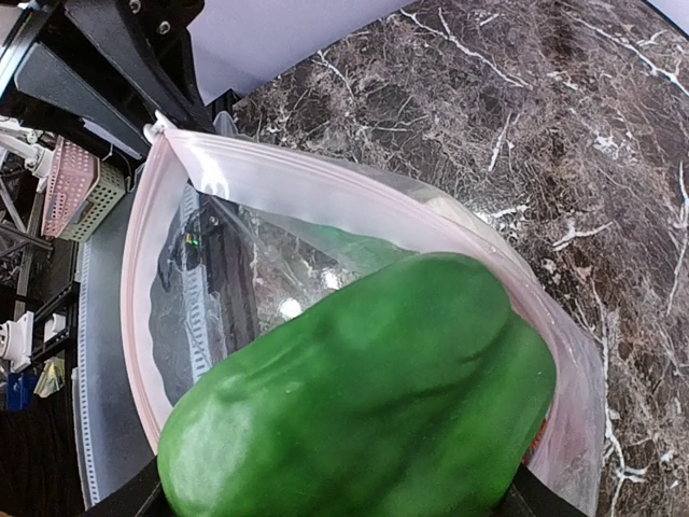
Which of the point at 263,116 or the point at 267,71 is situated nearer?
the point at 263,116

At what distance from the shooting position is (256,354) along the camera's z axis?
2.59 inches

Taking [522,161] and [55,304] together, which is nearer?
[522,161]

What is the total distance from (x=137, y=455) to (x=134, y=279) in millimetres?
550

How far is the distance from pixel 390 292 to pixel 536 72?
459 mm

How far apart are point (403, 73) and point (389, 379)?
504 millimetres

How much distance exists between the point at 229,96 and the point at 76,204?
1.315 ft

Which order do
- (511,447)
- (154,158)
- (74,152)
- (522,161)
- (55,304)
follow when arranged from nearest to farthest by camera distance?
(511,447) → (154,158) → (522,161) → (74,152) → (55,304)

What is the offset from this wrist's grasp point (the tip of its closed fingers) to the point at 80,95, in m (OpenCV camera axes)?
(-0.087, -0.108, 0.003)

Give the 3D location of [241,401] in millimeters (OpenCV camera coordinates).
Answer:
(-16, 24, 58)

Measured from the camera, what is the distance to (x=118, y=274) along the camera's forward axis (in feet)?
2.093

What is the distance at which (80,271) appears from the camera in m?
0.732

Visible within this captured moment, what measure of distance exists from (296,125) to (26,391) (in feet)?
6.415

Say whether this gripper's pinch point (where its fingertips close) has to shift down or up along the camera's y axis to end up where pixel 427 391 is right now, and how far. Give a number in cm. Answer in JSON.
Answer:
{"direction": "up", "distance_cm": 2.8}

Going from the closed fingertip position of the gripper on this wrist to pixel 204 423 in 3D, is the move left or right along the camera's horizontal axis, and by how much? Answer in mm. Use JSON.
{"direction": "left", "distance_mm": 23}

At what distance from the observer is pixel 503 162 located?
366 millimetres

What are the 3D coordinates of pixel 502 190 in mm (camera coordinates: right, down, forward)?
(177, -73, 358)

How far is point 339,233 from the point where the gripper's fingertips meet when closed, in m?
0.060

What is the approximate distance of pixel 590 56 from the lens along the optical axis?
34.5 cm

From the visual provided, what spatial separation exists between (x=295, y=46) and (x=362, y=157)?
1.048ft

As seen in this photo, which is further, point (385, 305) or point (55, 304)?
point (55, 304)

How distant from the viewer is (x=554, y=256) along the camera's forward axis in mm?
313

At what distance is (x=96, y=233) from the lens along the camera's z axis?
0.742m

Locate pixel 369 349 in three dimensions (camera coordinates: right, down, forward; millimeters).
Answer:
(6, 16, 62)

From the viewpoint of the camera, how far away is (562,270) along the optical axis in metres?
0.306

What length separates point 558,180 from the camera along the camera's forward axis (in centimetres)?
33.1

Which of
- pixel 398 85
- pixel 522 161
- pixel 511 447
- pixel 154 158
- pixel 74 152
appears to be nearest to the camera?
pixel 511 447
